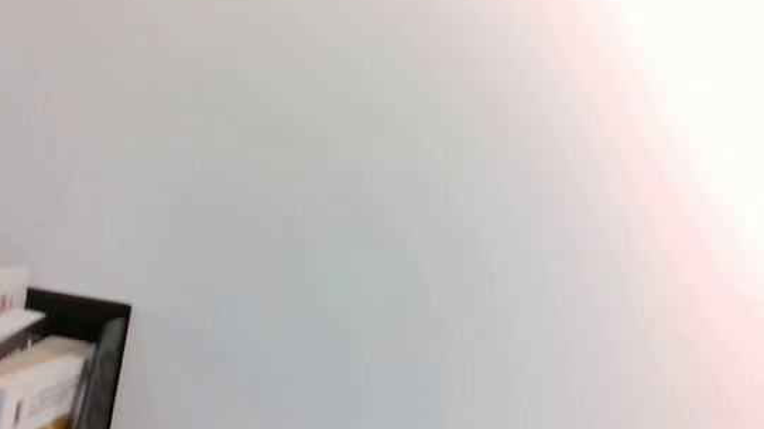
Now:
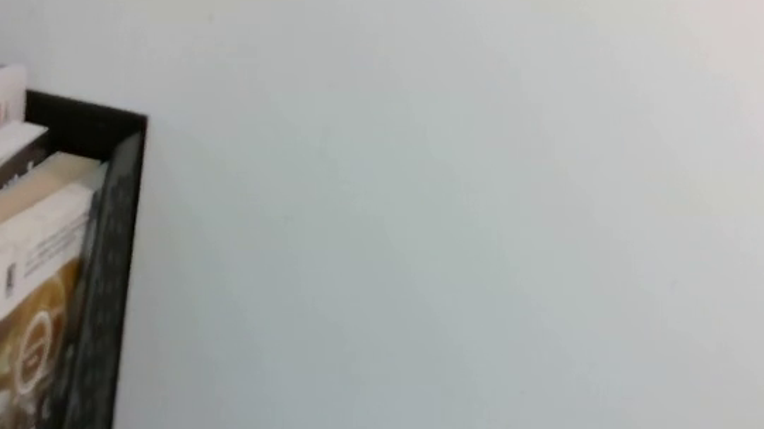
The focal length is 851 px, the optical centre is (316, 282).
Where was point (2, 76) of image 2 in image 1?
[10, 272]
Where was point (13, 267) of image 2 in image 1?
[21, 403]
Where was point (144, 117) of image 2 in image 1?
[128, 306]
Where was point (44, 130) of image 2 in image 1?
[42, 316]
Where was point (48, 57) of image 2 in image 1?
[49, 259]
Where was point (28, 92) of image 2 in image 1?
[29, 289]
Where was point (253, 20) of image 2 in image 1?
[220, 227]
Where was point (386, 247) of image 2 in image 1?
[334, 415]
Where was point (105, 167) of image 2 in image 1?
[93, 344]
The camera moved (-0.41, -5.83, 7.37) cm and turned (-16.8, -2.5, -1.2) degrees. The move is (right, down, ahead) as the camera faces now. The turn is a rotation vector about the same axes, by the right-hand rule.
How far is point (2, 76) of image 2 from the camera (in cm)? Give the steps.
Match in image 1: (10, 272)
Lens distortion: small
With the camera's turn undone = (10, 272) rotated by (16.8, 2.5, 1.2) degrees = (41, 10)
Parallax in y = 10 - 76 = -66 px
Pixels from centre = 10 - 282 = -272 px
Depth = (focal length · move down - pixels from centre · move ahead) / parallax = (851 · (-5.83) - (-272) · 7.37) / (-66) = (-4961.33 - (-2004.64)) / (-66) = -2956.69 / (-66) = 44.8 cm
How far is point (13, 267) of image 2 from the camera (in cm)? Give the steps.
Match in image 1: (21, 403)
Lens distortion: small
With the camera's turn undone = (21, 403) rotated by (16.8, 2.5, 1.2) degrees = (62, 146)
Parallax in y = 146 - 267 = -121 px
Pixels from centre = 146 - 282 = -136 px
Depth = (focal length · move down - pixels from centre · move ahead) / parallax = (851 · (-5.83) - (-136) · 7.37) / (-121) = (-4961.33 - (-1002.32)) / (-121) = -3959.01 / (-121) = 32.7 cm
